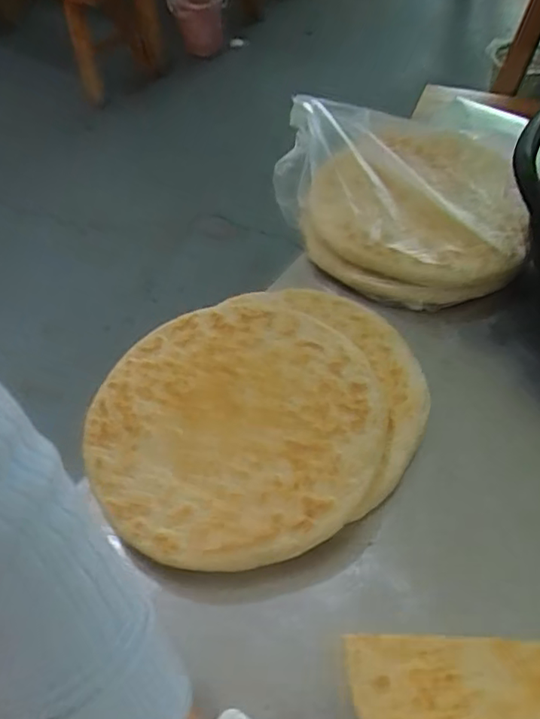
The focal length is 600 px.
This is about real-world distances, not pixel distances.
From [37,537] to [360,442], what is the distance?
300mm

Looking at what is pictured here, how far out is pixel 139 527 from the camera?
0.47 meters

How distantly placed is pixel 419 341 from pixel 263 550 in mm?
262

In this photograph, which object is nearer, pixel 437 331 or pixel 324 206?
pixel 437 331

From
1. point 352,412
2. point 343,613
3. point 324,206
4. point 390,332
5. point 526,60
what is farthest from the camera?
point 526,60

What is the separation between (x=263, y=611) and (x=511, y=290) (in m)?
0.38

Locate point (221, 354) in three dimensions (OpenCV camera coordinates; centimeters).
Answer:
(-4.4, -0.4, 55.1)

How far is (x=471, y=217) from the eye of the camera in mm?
631

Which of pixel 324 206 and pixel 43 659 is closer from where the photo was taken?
pixel 43 659

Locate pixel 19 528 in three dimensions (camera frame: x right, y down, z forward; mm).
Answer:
(-98, 66, 235)

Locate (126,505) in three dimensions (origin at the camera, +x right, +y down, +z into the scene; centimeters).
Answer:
(-11.4, 11.7, 47.9)

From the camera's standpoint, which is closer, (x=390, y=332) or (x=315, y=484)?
(x=315, y=484)

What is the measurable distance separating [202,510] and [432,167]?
0.45 m

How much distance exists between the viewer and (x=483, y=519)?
1.570 feet

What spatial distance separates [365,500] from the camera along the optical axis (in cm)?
47.5

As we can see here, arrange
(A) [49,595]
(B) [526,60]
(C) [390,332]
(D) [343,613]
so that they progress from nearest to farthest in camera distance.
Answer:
1. (A) [49,595]
2. (D) [343,613]
3. (C) [390,332]
4. (B) [526,60]

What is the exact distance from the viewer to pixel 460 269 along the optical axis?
57.9 centimetres

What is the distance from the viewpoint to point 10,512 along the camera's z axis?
23.2 centimetres

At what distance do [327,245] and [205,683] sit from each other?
0.41 m

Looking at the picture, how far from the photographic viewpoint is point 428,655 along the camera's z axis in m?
0.41

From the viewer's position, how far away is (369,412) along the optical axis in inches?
19.90

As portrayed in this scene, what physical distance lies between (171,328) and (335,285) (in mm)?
181

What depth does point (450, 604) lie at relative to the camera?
1.484ft
